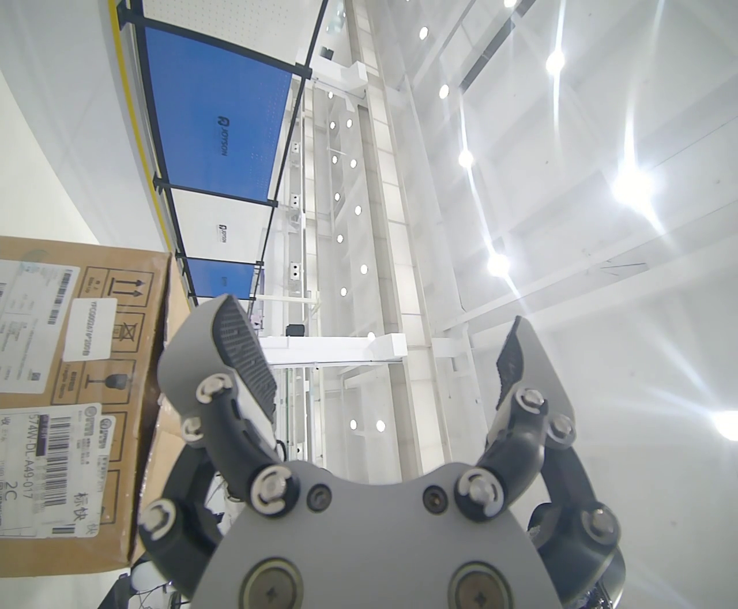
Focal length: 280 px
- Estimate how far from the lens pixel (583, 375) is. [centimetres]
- 381.0 centimetres.
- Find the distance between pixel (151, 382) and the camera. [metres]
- 0.206 metres.
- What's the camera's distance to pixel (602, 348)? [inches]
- 142.6 inches.
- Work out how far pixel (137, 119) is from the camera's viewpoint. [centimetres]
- 190.4 centimetres.
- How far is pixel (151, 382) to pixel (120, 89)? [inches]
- 96.7 inches.
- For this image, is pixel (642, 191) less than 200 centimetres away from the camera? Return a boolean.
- False
